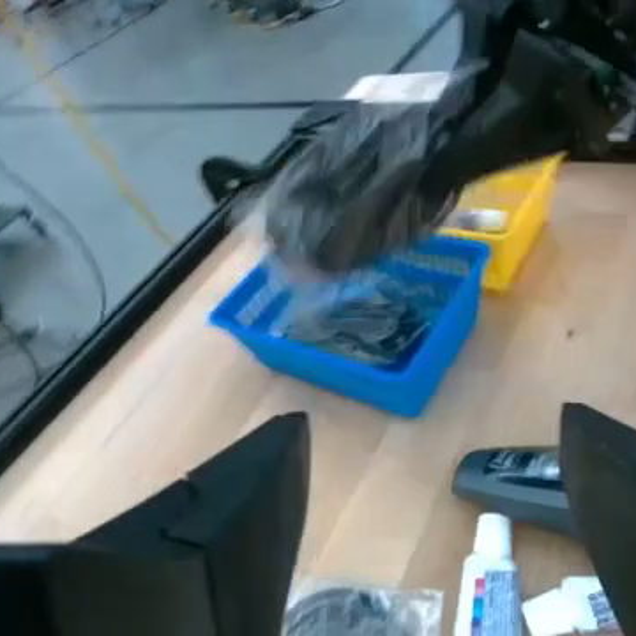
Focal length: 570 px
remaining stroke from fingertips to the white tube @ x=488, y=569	111mm.
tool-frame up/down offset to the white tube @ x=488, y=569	140mm down.
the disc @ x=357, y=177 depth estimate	234mm.
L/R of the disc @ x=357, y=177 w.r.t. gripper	Left.
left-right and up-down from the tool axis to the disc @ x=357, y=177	19mm left and 32mm up.
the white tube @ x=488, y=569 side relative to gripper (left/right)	Right.
